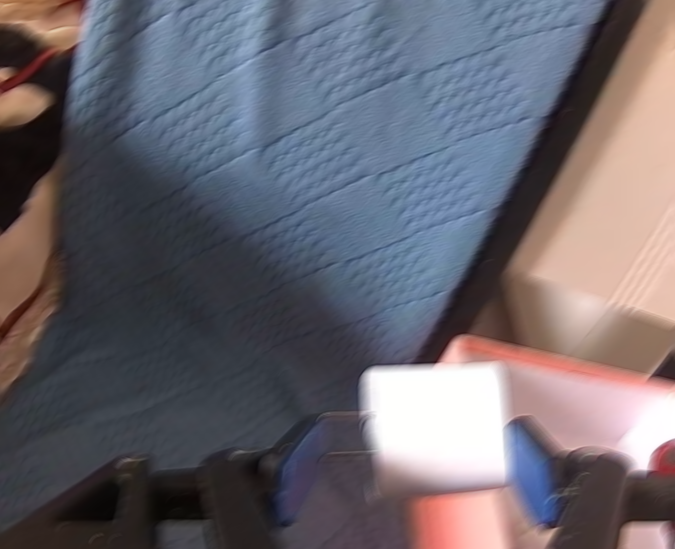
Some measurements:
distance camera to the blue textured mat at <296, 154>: 365 millimeters
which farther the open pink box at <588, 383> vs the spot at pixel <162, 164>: the open pink box at <588, 383>
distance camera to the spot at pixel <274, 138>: 358 millimeters
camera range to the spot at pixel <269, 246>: 412 millimeters
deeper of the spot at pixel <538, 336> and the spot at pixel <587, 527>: the spot at pixel <538, 336>
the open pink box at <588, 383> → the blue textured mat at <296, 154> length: 353 millimeters
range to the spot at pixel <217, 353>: 461 millimeters
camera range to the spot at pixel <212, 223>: 401 millimeters
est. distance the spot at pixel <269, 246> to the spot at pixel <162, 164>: 111 millimeters
